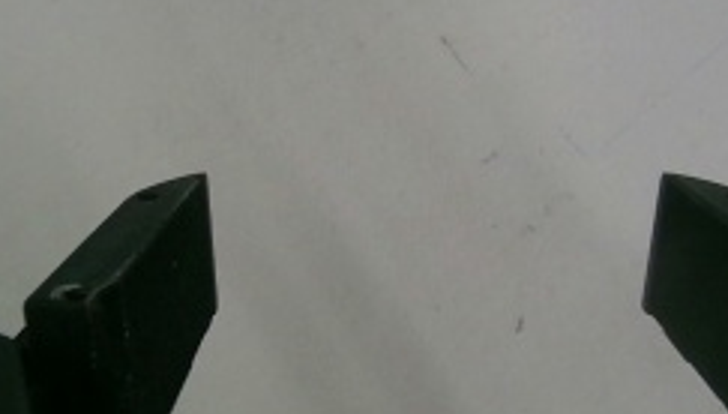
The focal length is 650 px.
distance from camera to the spot at column 22, row 349: 7 cm
distance from camera to the spot at column 88, row 37: 22 cm
distance from camera to the spot at column 381, row 382: 20 cm
distance from camera to the spot at column 148, row 175: 21 cm
distance from camera to the spot at column 274, row 100: 22 cm
distance from camera to the spot at column 193, row 76: 22 cm
range to the spot at column 232, row 136: 21 cm
direct distance the spot at column 381, row 382–the spot at column 22, row 349: 14 cm
